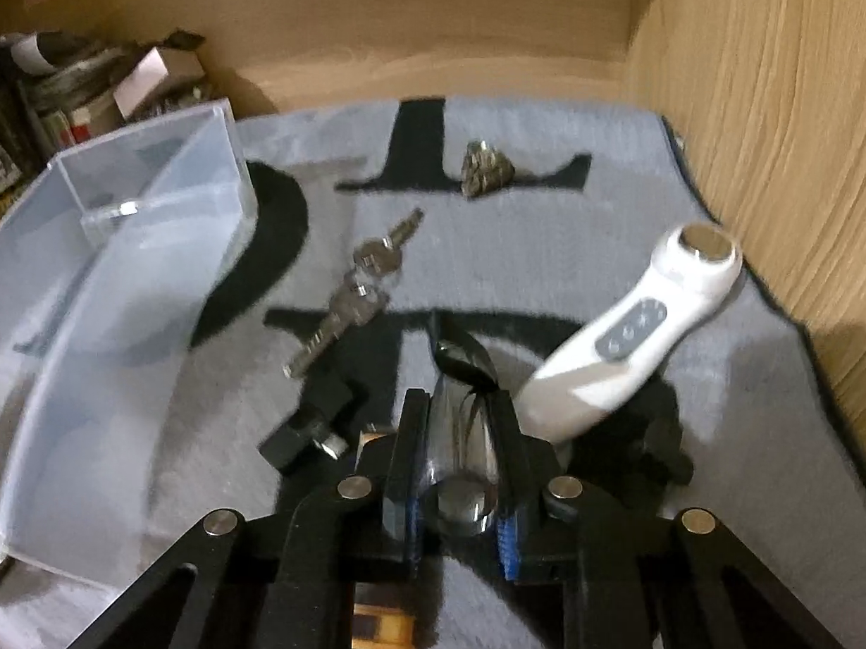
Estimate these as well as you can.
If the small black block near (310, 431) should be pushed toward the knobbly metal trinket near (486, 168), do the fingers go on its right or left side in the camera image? left
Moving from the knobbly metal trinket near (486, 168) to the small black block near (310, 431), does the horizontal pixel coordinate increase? no
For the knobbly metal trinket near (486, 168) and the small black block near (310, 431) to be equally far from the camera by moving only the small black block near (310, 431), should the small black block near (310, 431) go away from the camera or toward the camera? away from the camera
